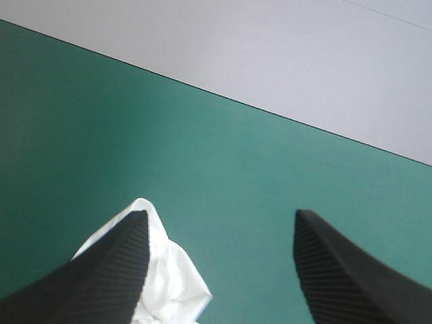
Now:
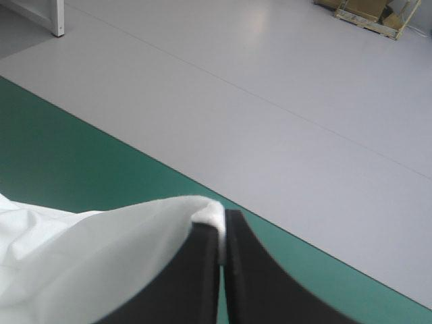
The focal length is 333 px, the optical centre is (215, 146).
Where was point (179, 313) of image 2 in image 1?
on the gripper
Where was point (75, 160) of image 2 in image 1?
[46, 75]
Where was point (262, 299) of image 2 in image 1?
on the gripper
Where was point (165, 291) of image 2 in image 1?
on the gripper
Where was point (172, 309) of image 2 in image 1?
on the gripper
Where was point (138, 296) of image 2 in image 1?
on the gripper
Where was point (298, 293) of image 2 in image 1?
on the gripper
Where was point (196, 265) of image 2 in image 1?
on the gripper
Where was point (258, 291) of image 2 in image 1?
on the gripper
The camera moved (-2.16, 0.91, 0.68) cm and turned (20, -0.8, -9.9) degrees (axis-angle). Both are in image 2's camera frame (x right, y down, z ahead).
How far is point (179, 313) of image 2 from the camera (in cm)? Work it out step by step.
Match in image 1: it moves with the camera, so can't triangulate
Depth by eye ≈ 6.2 cm
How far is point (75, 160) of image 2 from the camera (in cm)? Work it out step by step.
Match in image 1: (46, 75)
Lens distortion: small
With the camera's turn undone = (46, 75) rotated by (-20, 0.8, 9.9) degrees = (61, 165)
Shift in x = 61 − 75 = -14 px
Pixels from centre = 61 − 215 = -154 px
Depth = (focal length × move right − pixels from centre × move ahead) / shift = (333 × (-2.16) − (-154) × 0.68) / (-14) = (-719.28 − (-104.72)) / (-14) = -614.56 / (-14) = 43.9 cm
